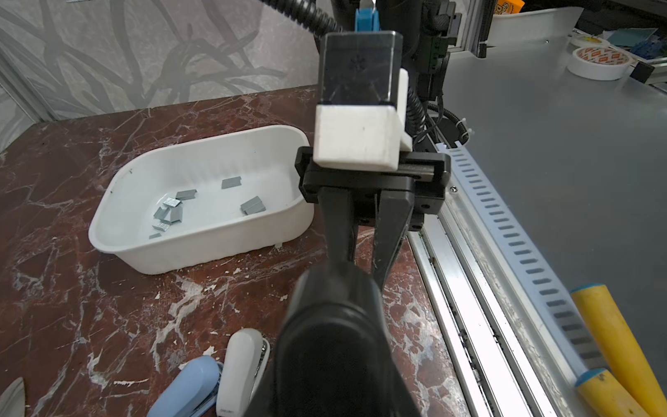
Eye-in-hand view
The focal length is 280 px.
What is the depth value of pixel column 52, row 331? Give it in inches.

11.6

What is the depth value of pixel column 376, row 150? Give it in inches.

4.0

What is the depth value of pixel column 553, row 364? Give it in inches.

9.3

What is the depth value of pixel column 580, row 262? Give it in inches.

11.5

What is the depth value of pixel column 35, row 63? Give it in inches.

23.8

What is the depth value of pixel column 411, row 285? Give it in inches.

11.6

